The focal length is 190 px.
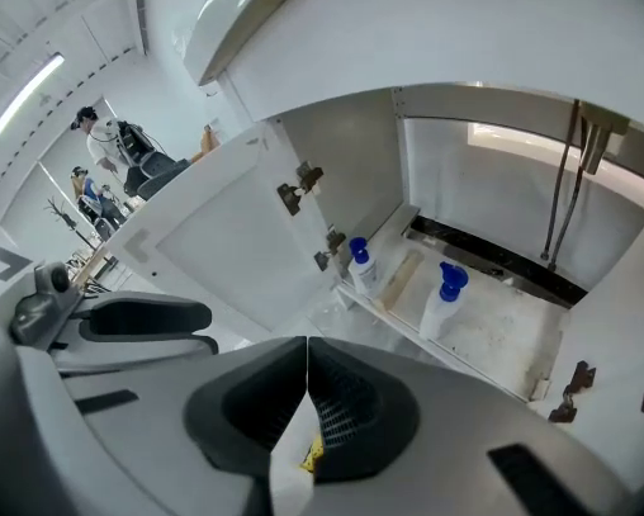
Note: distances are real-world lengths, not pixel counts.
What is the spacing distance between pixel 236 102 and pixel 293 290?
389 mm

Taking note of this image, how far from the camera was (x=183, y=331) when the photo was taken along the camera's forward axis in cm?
13.9

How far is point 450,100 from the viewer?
0.337 meters

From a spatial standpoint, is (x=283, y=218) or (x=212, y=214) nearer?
(x=212, y=214)

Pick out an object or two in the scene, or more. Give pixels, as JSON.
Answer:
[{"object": "open cabinet", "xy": [503, 326]}]

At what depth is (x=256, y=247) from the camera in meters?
0.328

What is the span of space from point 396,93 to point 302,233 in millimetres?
478

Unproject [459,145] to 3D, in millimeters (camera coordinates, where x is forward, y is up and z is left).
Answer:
(437, 315, -402)

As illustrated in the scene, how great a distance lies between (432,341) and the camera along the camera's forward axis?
388 millimetres

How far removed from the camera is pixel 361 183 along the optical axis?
47.6 cm

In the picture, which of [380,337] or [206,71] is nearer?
[206,71]

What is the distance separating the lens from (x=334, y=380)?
89mm

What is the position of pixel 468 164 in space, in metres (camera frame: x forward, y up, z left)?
(0.459, 0.268, -0.441)

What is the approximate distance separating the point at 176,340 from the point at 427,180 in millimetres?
768

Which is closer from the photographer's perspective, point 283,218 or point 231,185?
point 231,185

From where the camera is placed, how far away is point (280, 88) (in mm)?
153

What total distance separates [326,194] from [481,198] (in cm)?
51.0

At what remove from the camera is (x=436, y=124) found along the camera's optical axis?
0.437 meters
